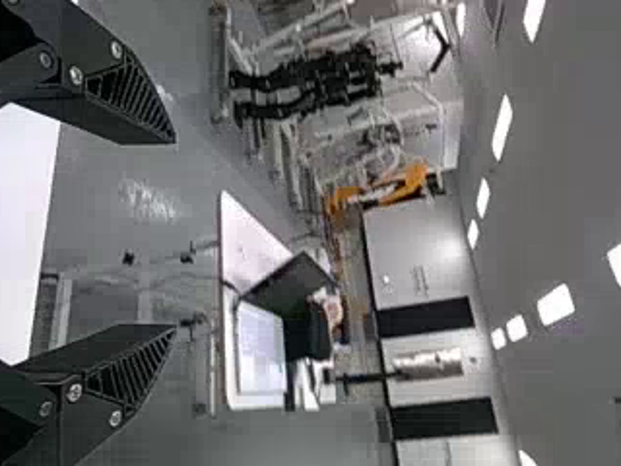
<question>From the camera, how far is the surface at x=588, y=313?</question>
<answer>12.7 feet</answer>
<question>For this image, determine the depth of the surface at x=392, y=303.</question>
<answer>26.7 feet</answer>
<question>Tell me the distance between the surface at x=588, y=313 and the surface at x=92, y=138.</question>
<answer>13.9 feet</answer>
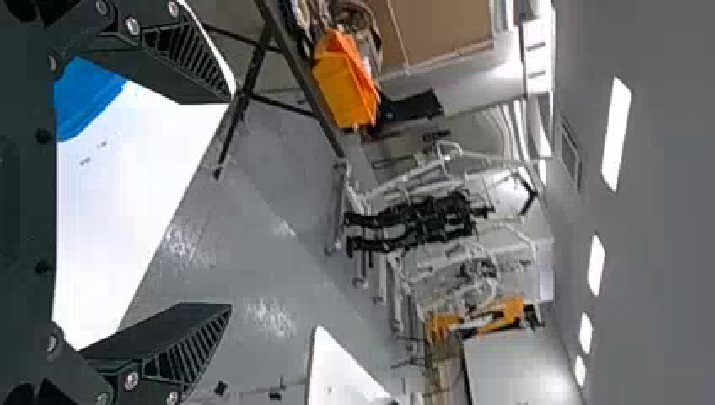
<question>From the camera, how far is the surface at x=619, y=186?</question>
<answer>12.4 feet</answer>
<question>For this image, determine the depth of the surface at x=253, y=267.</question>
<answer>6.7 feet</answer>
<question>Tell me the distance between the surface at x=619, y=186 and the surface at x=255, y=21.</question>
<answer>12.6 feet</answer>
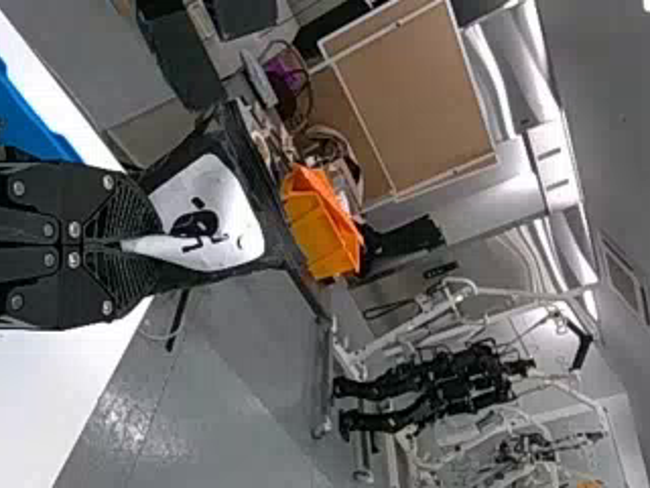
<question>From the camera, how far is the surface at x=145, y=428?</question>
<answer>5.1 feet</answer>
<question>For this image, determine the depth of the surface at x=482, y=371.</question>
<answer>9.5 feet</answer>
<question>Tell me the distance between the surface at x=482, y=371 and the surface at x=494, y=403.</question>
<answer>1.0 feet</answer>
